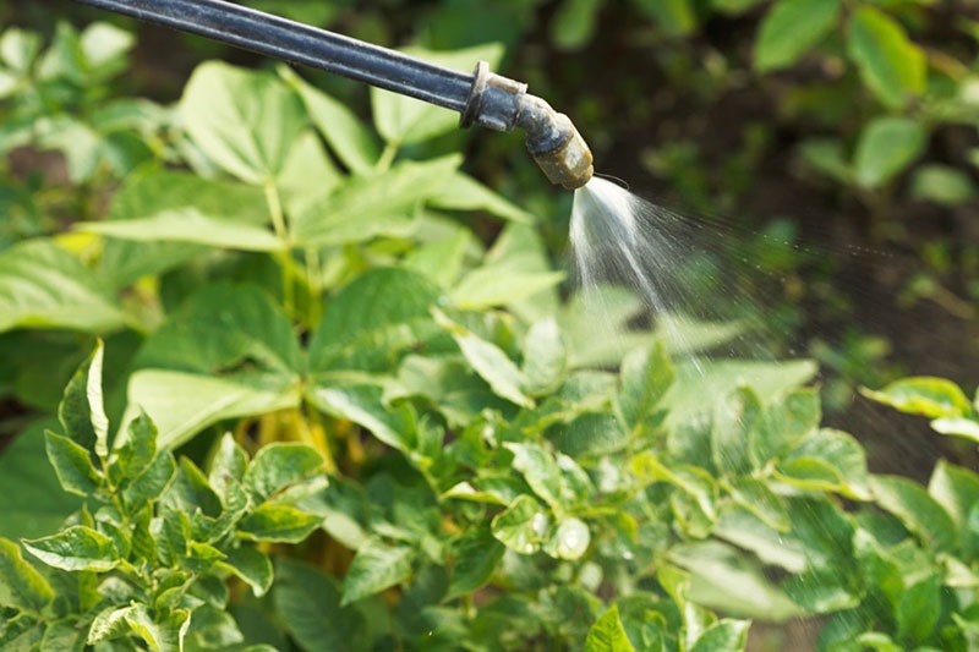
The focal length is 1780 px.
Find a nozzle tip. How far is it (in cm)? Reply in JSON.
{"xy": [567, 159], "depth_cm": 66.9}
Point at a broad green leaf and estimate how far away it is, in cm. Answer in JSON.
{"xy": [187, 231], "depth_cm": 85.3}
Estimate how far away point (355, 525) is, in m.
0.767
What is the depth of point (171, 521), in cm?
67.7
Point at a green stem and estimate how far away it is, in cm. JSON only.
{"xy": [285, 245], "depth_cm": 86.7}
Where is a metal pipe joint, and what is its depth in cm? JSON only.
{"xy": [536, 125], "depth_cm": 65.8}
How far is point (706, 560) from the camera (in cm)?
78.9
